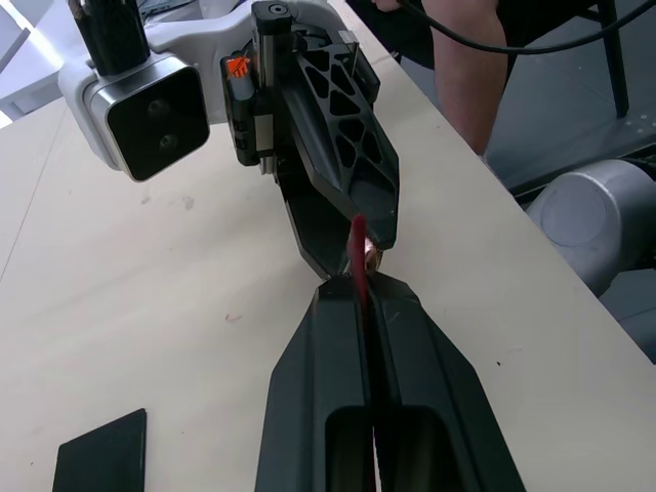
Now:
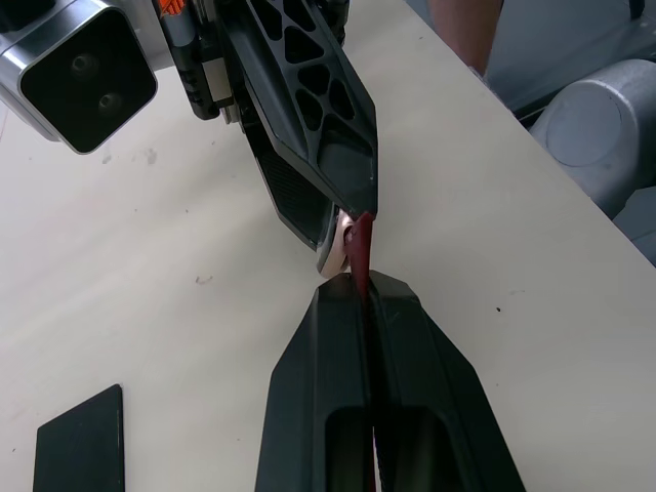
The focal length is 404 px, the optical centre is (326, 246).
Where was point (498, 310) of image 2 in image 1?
[497, 363]
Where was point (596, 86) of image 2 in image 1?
[584, 179]
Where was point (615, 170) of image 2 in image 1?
[601, 253]
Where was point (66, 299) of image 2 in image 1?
[96, 325]
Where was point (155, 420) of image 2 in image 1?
[179, 444]
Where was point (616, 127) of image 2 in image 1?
[601, 216]
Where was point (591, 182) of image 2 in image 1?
[580, 262]
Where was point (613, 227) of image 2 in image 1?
[595, 300]
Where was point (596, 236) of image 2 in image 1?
[581, 307]
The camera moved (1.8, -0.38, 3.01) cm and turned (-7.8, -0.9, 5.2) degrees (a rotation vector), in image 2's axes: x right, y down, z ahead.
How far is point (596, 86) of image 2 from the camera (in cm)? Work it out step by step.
Match in image 1: (584, 179)
Lens distortion: small
Without the rotation = (584, 179) rotated by (7.8, 0.9, -5.2) degrees = (593, 95)
Parallax in y = 95 - 86 = 9 px, too small to triangulate
Estimated depth ≈ 28.4 cm
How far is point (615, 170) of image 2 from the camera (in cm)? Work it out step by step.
Match in image 1: (601, 253)
Lens distortion: small
Without the rotation = (601, 253) rotated by (7.8, 0.9, -5.2) degrees = (611, 172)
Parallax in x = 611 - 615 = -4 px, too small to triangulate
Estimated depth ≈ 27.9 cm
